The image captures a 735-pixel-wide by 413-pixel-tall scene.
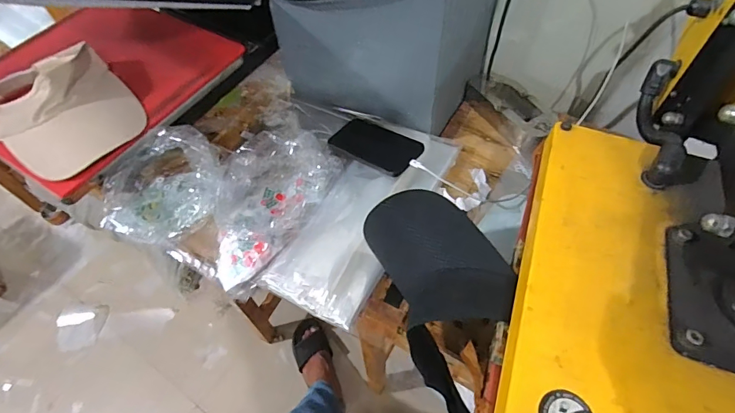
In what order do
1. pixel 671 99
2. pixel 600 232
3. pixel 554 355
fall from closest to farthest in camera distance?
pixel 554 355, pixel 600 232, pixel 671 99

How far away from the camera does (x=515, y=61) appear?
787mm

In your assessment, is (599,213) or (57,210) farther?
(57,210)

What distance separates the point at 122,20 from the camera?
85.8 cm

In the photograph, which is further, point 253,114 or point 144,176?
point 253,114

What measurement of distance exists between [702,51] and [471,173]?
1.081 feet

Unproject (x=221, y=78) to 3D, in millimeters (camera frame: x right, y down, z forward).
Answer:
(-261, -227, 753)

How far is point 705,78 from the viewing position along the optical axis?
50.4 cm

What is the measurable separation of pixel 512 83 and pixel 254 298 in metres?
0.864

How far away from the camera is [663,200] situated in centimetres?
45.9

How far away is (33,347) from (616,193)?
1665mm

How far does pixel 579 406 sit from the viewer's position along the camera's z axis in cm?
33.1

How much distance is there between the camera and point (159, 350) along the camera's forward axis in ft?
4.349

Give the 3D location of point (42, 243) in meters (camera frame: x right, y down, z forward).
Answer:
(-1.216, 0.140, 1.582)

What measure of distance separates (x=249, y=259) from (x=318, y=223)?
0.112m

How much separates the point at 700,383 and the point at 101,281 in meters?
1.690

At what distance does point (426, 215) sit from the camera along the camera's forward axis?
1.723 feet

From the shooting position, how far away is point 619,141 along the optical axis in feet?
1.688

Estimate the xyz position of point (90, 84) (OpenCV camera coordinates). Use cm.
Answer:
(-44.3, -19.5, 67.6)

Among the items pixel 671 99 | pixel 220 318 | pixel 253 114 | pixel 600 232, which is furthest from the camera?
pixel 220 318

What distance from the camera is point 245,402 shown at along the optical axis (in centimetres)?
125.2

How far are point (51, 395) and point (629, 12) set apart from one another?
1.751 meters

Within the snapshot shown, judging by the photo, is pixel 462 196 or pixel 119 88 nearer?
pixel 462 196
